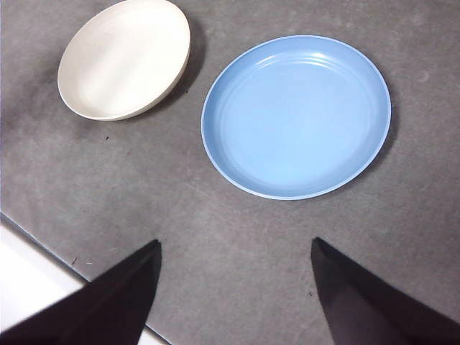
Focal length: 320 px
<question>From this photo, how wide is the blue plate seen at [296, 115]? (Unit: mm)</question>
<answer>about 198 mm</answer>
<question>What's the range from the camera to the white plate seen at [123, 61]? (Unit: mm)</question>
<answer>about 467 mm</answer>
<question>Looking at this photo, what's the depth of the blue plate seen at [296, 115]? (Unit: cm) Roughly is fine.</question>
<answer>about 37 cm</answer>
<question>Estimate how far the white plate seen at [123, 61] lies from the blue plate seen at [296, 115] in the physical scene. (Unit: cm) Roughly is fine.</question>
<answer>about 27 cm</answer>
